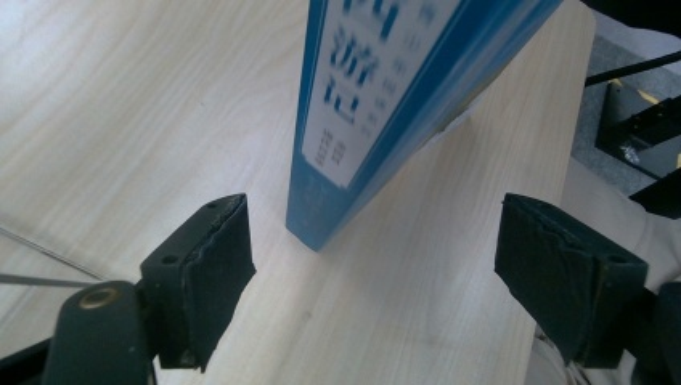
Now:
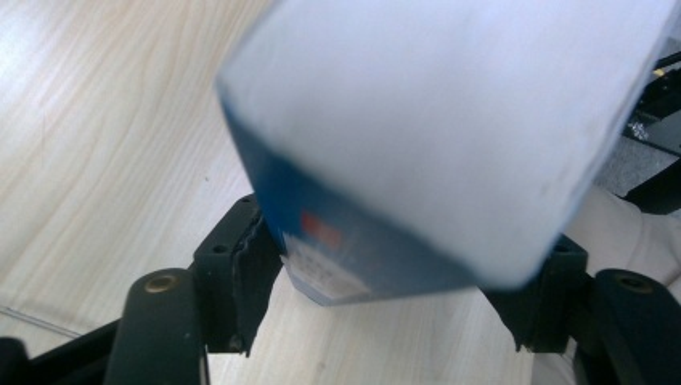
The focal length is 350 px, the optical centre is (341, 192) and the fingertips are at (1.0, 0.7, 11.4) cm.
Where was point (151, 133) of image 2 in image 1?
[147, 48]
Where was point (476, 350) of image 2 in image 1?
[475, 318]
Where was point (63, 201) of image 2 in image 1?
[37, 104]
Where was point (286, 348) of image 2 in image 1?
[271, 292]
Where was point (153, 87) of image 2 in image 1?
[154, 1]
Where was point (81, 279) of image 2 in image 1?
[46, 190]
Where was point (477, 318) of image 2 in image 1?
[479, 285]
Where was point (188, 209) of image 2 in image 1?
[179, 132]
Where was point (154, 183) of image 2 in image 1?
[144, 100]
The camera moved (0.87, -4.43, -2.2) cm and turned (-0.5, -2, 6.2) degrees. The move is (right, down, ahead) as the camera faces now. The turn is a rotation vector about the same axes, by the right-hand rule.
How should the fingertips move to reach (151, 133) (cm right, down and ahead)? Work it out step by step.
In image 1: (147, 48)
Lens distortion: small
Corrected for the turn = (147, 48) rotated by (0.5, 2, -6.2) degrees = (148, 68)
Disparity in y = 68 − 133 = -65 px
Pixels from centre = 68 − 192 = -124 px
Depth = (focal length × move down − pixels from centre × move ahead) ÷ disparity = (350 × (-4.43) − (-124) × (-2.2)) ÷ (-65) = (-1550.5 − 272.8) ÷ (-65) = -1823.3 ÷ (-65) = 28.1 cm
Right of the camera = (x − centre x) × depth ÷ focal length = (151 − 341) × 28.1 ÷ 350 = -15.3 cm
Down from the camera = (y − centre y) × depth ÷ focal length = (133 − 192) × 28.1 ÷ 350 = -4.7 cm
Offset = (right, down, depth) − fingertips = (-15.3, -4.7, 28.1) − (1.0, 0.7, 11.4) = (-16.3, -5.4, 16.7) cm
Between the fingers? no
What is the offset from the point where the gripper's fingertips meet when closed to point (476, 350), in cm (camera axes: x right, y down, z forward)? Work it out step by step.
In image 1: (475, 318)
Lens distortion: small
Corrected for the turn = (475, 318) rotated by (0.5, 2, -6.2) degrees = (502, 300)
Disparity in y = 300 − 350 = -50 px
Pixels from centre = 300 − 192 = 108 px
Depth = (focal length × move down − pixels from centre × move ahead) ÷ disparity = (350 × (-4.43) − 108 × (-2.2)) ÷ (-50) = (-1550.5 − (-237.6)) ÷ (-50) = -1312.9 ÷ (-50) = 26.3 cm
Right of the camera = (x − centre x) × depth ÷ focal length = (476 − 341) × 26.3 ÷ 350 = 10.1 cm
Down from the camera = (y − centre y) × depth ÷ focal length = (350 − 192) × 26.3 ÷ 350 = 11.9 cm
Offset = (right, down, depth) − fingertips = (10.1, 11.9, 26.3) − (1.0, 0.7, 11.4) = (9.1, 11.2, 14.9) cm
Between the fingers? no
